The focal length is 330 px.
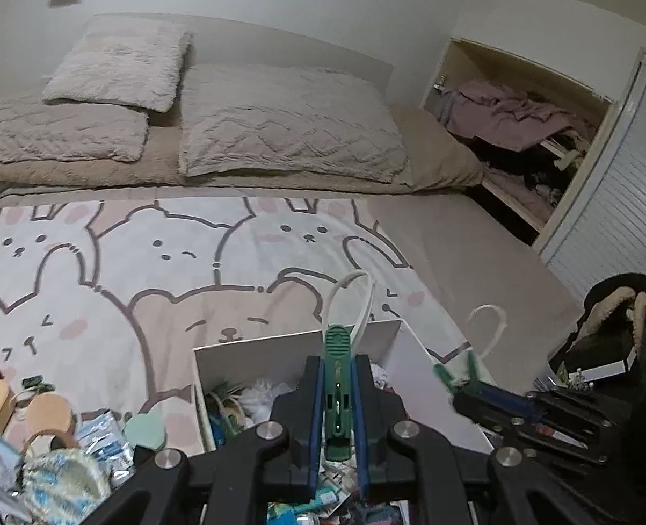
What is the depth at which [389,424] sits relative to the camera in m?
0.08

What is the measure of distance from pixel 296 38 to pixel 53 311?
111.9 cm

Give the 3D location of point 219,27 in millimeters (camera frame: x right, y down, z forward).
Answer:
(-352, -796, 868)

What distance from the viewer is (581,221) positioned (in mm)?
809

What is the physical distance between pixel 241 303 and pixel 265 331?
6.4 centimetres

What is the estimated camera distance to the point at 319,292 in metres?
0.59

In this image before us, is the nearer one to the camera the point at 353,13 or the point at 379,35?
the point at 353,13

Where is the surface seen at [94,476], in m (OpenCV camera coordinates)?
(-0.226, 0.202, 0.211)

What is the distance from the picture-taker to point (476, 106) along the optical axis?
3.659ft

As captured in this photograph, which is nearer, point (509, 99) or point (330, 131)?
point (330, 131)

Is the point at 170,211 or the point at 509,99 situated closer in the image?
the point at 170,211

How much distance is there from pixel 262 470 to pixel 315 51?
129.9 cm

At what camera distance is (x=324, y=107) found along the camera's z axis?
3.002 ft

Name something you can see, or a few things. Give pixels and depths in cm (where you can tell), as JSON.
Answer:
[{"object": "green clothes peg", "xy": [338, 387], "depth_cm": 11.1}, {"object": "floral pouch", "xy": [64, 481]}, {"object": "bed", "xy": [188, 258], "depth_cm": 55.8}]

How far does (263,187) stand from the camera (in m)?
0.83

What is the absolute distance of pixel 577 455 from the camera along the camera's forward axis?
0.389 ft

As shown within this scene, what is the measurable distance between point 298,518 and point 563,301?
0.93 m

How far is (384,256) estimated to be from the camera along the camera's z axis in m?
0.72
